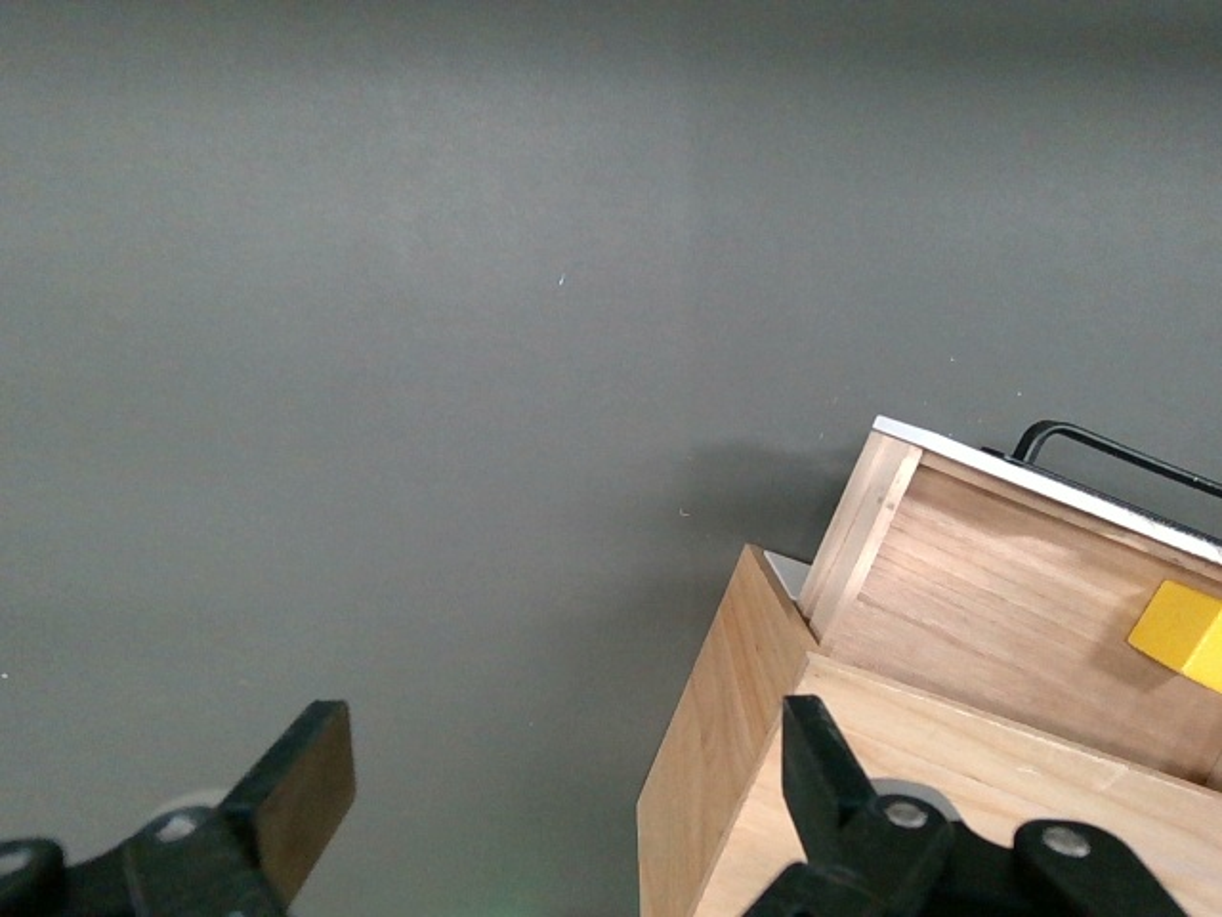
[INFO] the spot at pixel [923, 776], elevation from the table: 21.3 cm
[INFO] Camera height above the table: 57.6 cm
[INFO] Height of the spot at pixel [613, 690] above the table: 0.0 cm
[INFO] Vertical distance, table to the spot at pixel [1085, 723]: 13.7 cm
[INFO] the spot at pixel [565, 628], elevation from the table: 0.0 cm
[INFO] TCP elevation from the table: 42.9 cm
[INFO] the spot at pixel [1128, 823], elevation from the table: 21.5 cm
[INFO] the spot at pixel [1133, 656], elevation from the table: 13.6 cm
